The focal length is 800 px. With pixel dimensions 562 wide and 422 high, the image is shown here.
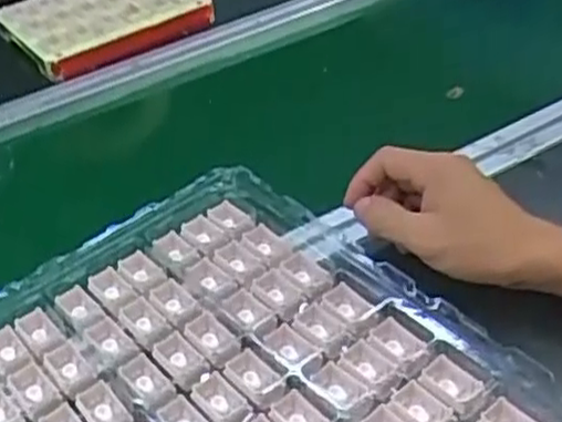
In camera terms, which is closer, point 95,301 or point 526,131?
point 95,301

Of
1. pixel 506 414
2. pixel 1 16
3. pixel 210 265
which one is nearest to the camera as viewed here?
pixel 506 414

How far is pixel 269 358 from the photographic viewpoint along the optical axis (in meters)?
0.479

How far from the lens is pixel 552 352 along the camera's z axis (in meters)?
0.473

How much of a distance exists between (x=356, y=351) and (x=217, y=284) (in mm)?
113

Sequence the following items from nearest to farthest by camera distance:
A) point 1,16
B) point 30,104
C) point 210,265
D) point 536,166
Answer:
point 210,265 < point 536,166 < point 30,104 < point 1,16

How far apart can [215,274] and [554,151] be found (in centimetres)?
29.7

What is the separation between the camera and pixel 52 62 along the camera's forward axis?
826 mm

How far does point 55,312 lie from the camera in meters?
0.522

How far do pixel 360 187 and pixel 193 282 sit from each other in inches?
5.22

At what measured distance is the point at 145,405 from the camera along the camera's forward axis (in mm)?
469

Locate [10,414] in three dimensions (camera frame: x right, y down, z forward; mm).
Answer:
(-163, 123, 477)

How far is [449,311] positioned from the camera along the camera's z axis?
49.1cm

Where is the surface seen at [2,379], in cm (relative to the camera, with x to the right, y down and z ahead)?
(-17.3, 10.4, 49.0)

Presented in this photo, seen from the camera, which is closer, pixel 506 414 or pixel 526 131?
pixel 506 414

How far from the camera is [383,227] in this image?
0.519 m

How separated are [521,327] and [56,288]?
0.319 metres

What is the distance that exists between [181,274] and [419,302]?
164 millimetres

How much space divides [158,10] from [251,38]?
4.40 inches

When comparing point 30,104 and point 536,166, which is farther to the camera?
point 30,104

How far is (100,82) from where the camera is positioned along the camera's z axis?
847 millimetres

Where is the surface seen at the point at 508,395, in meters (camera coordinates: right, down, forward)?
(0.126, 0.103, 0.445)

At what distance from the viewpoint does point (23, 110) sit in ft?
2.604
